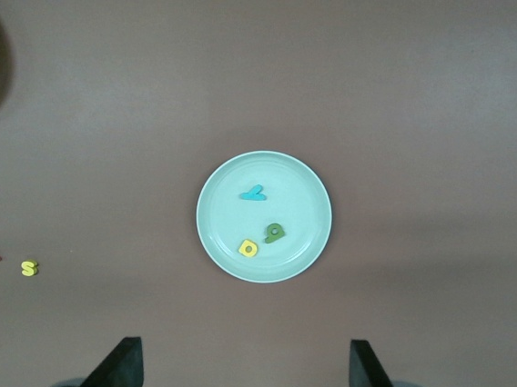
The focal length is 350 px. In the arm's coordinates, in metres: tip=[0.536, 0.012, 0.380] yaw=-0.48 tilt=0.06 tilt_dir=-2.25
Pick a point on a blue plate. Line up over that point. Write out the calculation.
Blue plate: at (263, 217)
Going straight down, the gripper lands at: (266, 214)
Gap right in the picture ≈ -0.004 m
Gap up in the picture ≈ -0.005 m
Picture right, in the arm's axes = (cos(yaw), sin(yaw)) = (cos(-0.48), sin(-0.48)) = (0.887, -0.462)
Picture up, in the arm's axes = (-sin(yaw), cos(yaw)) = (0.462, 0.887)
Move = gap right × picture right + gap up × picture up = -0.004 × (0.887, -0.462) + (-0.005) × (0.462, 0.887) = (-0.006, -0.003) m
New position = tip + move = (0.536, 0.012) + (-0.006, -0.003) = (0.530, 0.009) m
Length of the move = √((-0.006)² + (-0.003)²) = 0.007 m
Lined up before the move (within 0.02 m)? 0.007 < 0.02, so yes
